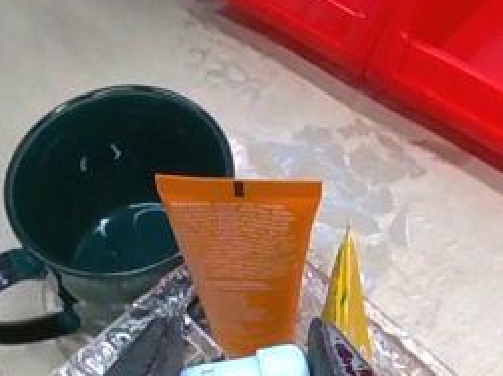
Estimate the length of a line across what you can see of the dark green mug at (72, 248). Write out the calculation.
Real size ≈ 12.2 cm
Opposite edges: (15, 343), (167, 92)
Size in pixels = √((167 − 15)² + (343 − 92)²) = 293 px
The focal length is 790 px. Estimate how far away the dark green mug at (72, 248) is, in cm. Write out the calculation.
Depth = focal length × real size / size in pixels = 790 × 12.2 / 293 = 32.9 cm
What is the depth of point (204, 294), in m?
0.259
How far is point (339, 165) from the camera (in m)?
0.408
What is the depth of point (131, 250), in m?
0.373
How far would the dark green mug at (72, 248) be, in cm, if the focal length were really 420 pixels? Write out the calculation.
Depth = focal length × real size / size in pixels = 420 × 12.2 / 293 = 17.5 cm
